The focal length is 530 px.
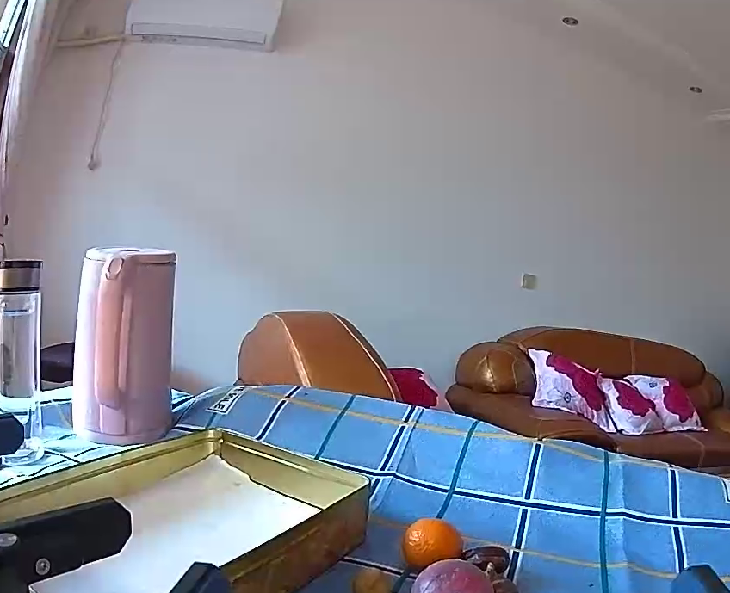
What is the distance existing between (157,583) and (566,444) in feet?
1.422

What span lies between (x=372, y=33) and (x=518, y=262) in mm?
1618

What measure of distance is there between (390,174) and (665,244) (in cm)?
209.3

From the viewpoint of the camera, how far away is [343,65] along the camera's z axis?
107.78 inches

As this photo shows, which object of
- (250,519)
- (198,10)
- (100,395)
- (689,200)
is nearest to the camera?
(250,519)

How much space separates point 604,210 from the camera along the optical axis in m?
3.240

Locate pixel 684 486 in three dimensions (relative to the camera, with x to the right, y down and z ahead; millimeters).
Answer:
(332, 187, 450)

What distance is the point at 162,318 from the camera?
2.038 ft

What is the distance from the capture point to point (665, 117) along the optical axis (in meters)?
3.353

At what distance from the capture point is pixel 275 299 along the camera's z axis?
2735 mm

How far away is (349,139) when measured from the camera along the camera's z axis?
2.781m

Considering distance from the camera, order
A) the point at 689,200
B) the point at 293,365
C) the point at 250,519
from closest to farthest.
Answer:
the point at 250,519, the point at 293,365, the point at 689,200

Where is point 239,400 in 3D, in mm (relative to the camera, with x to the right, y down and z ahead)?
(-162, 127, 654)

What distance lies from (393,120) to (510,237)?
97.4cm

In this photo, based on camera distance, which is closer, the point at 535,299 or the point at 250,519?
the point at 250,519

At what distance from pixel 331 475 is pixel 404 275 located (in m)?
2.495

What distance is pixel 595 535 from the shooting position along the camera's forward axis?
0.418 meters

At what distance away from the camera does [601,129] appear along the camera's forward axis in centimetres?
320.7

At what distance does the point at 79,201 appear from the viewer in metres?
2.423

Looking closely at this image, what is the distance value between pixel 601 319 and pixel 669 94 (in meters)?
1.903

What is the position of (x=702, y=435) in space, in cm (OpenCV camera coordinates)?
(194.2, 73.5, 252.7)

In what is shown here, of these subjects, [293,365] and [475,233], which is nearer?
[293,365]

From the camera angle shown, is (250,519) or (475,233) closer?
(250,519)
